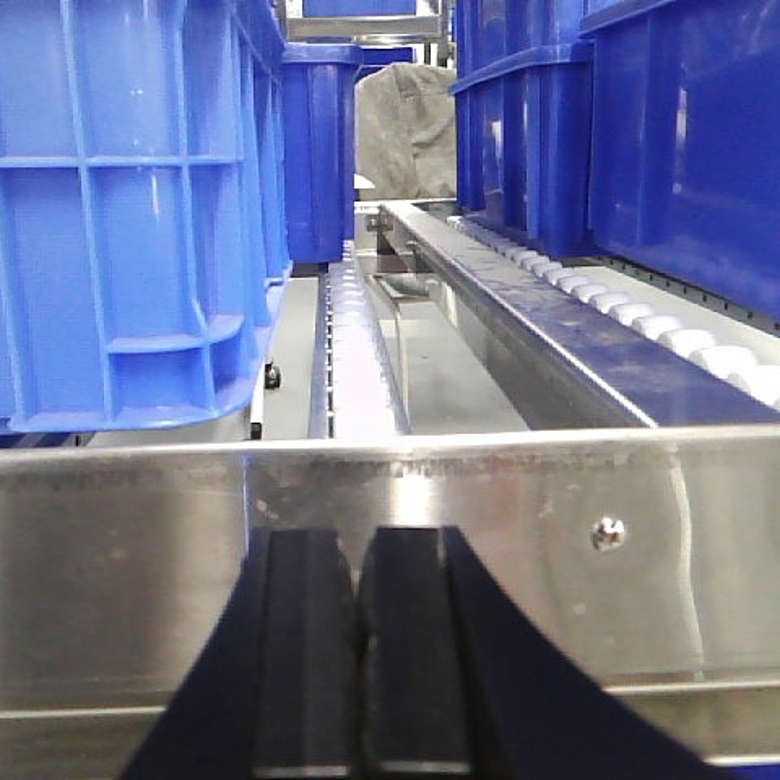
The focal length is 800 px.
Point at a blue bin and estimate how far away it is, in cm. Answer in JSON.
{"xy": [320, 72], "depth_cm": 60.3}
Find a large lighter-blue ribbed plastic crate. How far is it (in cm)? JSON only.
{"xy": [60, 259], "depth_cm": 23.5}
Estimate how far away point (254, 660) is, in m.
0.081
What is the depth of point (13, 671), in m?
0.209
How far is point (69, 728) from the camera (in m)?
0.217
